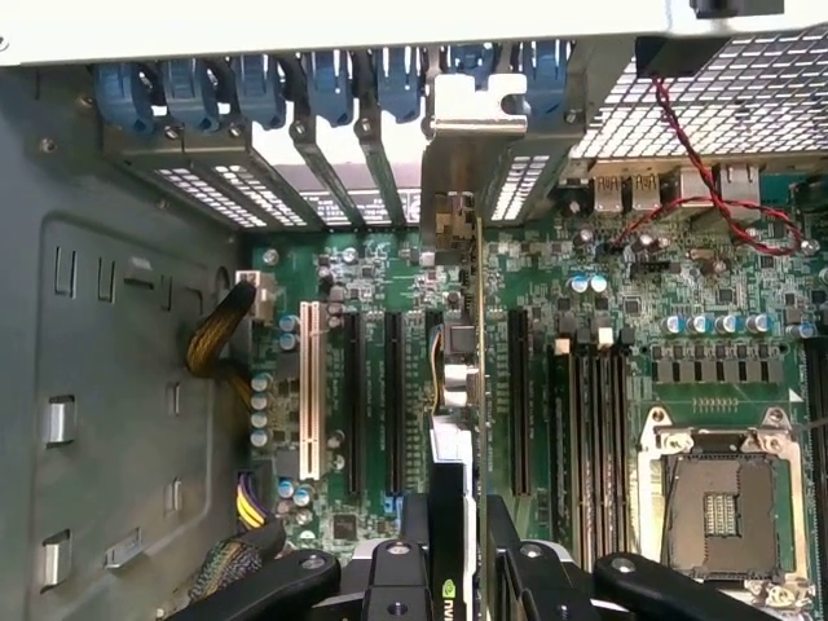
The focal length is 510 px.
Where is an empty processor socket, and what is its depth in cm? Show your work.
Position in the image: (718, 506)
Endpoints: (638, 502), (803, 492)
Size in pixels = sqrt((803 - 638)^2 + (502 - 492)^2) = 165 px
Actual size ≈ 7.8 cm
Depth = focal length * actual size / size in pixels = 510 * 7.8 / 165 = 24.1 cm
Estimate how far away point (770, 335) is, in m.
0.248
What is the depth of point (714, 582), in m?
0.240
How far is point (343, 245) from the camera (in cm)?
26.6
